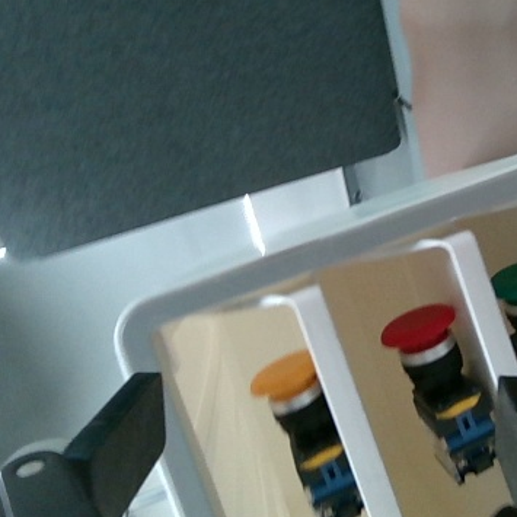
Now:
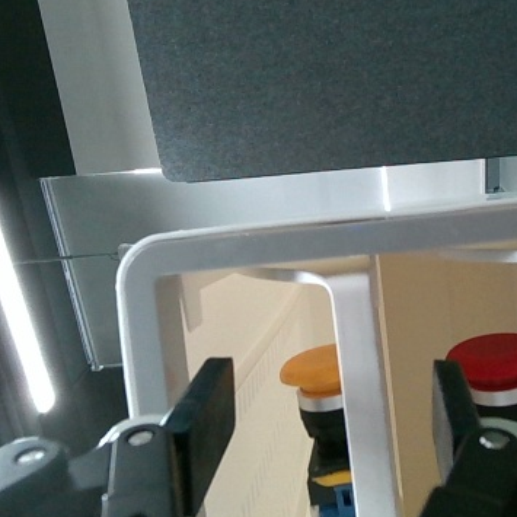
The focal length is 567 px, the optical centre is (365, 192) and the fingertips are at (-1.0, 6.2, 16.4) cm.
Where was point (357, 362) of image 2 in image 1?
[327, 354]
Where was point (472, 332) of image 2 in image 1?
[395, 314]
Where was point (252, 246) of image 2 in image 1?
[222, 287]
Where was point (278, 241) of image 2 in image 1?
[243, 275]
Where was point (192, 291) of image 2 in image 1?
[168, 340]
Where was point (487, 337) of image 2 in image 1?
[409, 312]
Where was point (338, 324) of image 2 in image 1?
[306, 329]
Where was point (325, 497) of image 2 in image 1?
[314, 478]
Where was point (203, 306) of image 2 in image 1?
[177, 351]
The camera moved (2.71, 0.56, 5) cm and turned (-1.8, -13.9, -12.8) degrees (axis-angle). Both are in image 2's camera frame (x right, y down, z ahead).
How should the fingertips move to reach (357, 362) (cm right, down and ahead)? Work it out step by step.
Match in image 1: (327, 354)
Lens distortion: small
Without the rotation = (327, 354) rotated by (1.8, 13.9, 12.8) degrees = (431, 339)
Shift in x = 431 - 357 = 74 px
Pixels from centre = 431 - 365 = 66 px
Depth = (focal length × move right - pixels from centre × move ahead) / shift = (567 × 2.71 - 66 × 5) / 74 = (1536.57 - 330) / 74 = 1206.57 / 74 = 16.3 cm
Right of the camera = (x - centre x) × depth / focal length = (357 - 365) × 16.3 / 567 = -0.2 cm
Down from the camera = (y - centre y) × depth / focal length = (362 - 192) × 16.3 / 567 = 4.9 cm
From the fingertips = (right, down, depth) - fingertips = (-0.2, 4.9, 16.3) - (-1.0, 6.2, 16.4) = (0.8, -1.3, -0.1) cm
Between the fingers? maybe
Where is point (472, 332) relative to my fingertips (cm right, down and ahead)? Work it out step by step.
Match in image 1: (395, 314)
Lens distortion: small
Without the rotation = (395, 314) rotated by (1.8, 13.9, 12.8) degrees = (508, 319)
Shift in x = 508 - 472 = 36 px
Pixels from centre = 508 - 365 = 143 px
Depth = (focal length × move right - pixels from centre × move ahead) / shift = (567 × 2.71 - 143 × 5) / 36 = (1536.57 - 715) / 36 = 821.57 / 36 = 22.8 cm
Right of the camera = (x - centre x) × depth / focal length = (472 - 365) × 22.8 / 567 = 4.3 cm
Down from the camera = (y - centre y) × depth / focal length = (332 - 192) × 22.8 / 567 = 5.6 cm
From the fingertips = (right, down, depth) - fingertips = (4.3, 5.6, 22.8) - (-1.0, 6.2, 16.4) = (5.3, -0.6, 6.4) cm
Between the fingers? no
